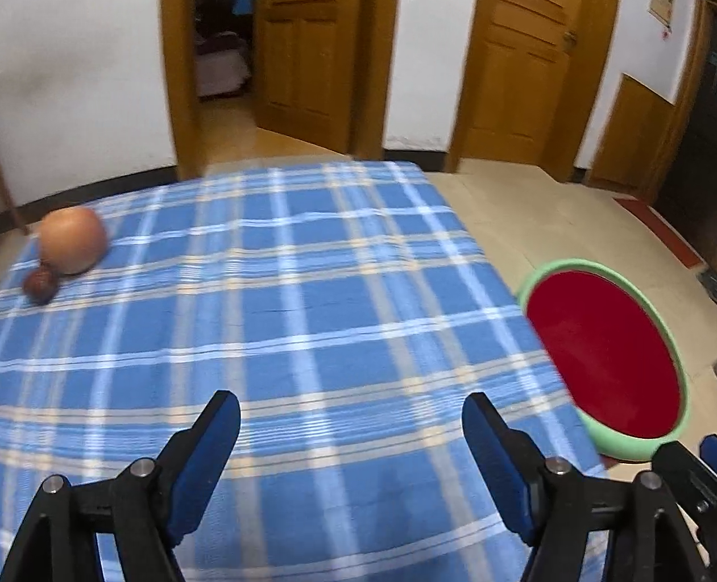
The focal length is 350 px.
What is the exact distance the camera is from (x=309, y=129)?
1.875m

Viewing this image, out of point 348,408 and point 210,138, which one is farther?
point 210,138

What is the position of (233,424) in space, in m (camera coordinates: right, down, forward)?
(-0.041, 0.043, 0.103)

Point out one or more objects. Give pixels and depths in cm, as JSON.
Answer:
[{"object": "blue plaid tablecloth", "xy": [301, 325], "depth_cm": 25.0}, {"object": "round orange fruit", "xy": [74, 240], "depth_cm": 24.3}]

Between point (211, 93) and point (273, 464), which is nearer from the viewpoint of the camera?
point (273, 464)

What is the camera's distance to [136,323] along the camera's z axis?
23.6 centimetres

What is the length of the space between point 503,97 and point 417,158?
0.719m

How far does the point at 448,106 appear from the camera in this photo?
1503 mm

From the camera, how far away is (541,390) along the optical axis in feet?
0.725

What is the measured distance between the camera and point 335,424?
19.8cm

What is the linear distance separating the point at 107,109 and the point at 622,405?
1.895 meters

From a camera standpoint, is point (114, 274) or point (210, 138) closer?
point (114, 274)

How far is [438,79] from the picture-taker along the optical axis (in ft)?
4.555

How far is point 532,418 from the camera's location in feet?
0.673

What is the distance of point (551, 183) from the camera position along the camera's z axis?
190.9 cm

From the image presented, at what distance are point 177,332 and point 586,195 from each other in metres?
2.412

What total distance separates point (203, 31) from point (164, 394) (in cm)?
422.3

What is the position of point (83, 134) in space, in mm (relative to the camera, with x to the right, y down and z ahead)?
(-1257, -737, 1112)
